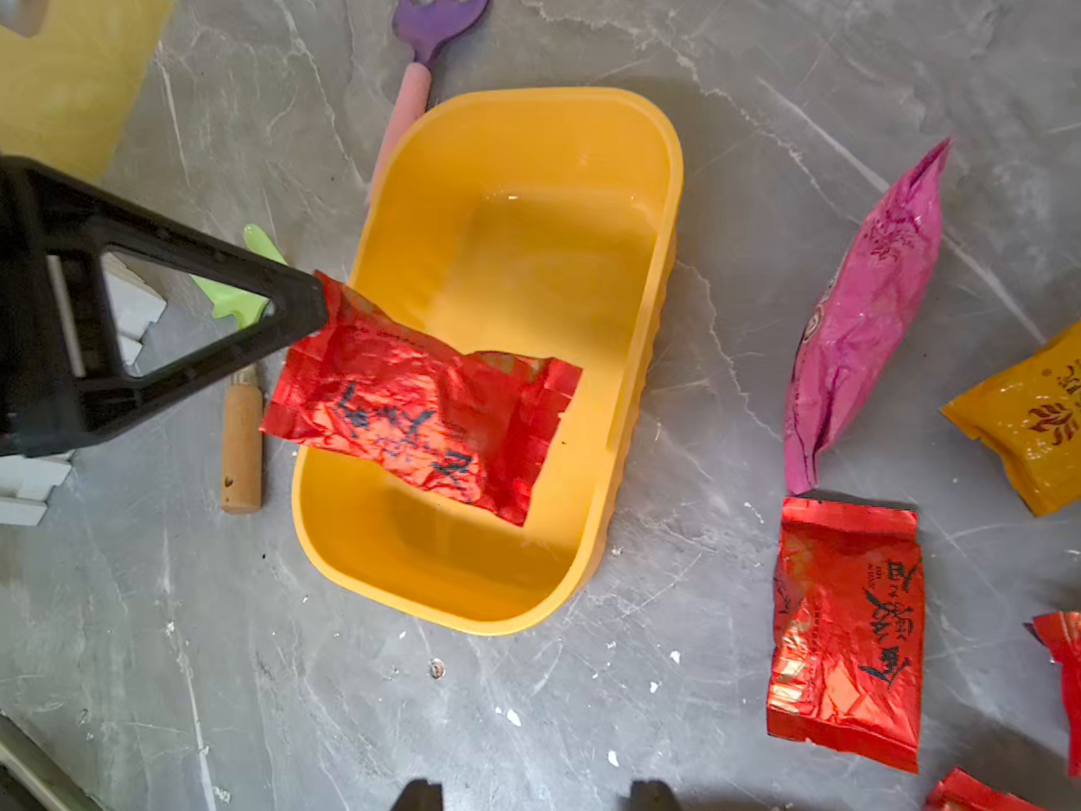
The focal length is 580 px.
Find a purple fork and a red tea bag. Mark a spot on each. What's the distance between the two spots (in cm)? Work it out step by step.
Purple fork: at (441, 3), depth: about 40.9 cm
Red tea bag: at (423, 411), depth: about 18.5 cm
Difference across the image: about 29.2 cm
Depth difference = 40.9 - 18.5 = 22.4 cm
Distance = sqrt(difference across the image^2 + depth difference^2) = sqrt(29.2^2 + 22.4^2) = 36.8 cm
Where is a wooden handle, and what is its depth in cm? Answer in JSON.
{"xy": [242, 443], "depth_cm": 38.4}
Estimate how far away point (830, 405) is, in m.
0.23
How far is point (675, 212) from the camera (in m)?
0.26
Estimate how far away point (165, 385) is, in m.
0.17
